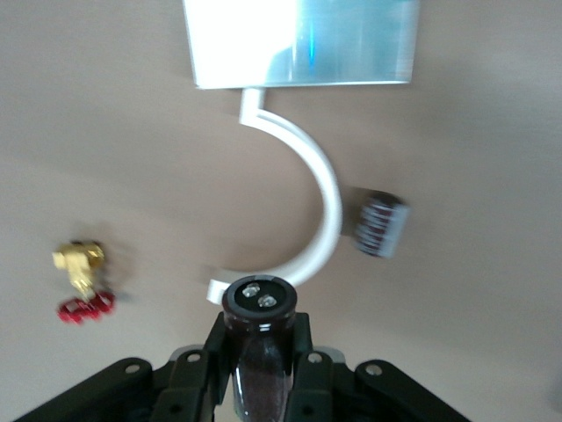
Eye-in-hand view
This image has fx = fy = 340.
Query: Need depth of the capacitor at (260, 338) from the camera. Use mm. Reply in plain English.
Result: Looks like 129 mm.
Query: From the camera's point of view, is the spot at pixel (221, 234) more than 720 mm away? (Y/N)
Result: N.
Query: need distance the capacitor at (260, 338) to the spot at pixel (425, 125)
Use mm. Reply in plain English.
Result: I get 203 mm.
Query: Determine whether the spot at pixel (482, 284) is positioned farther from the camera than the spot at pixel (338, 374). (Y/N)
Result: Y.
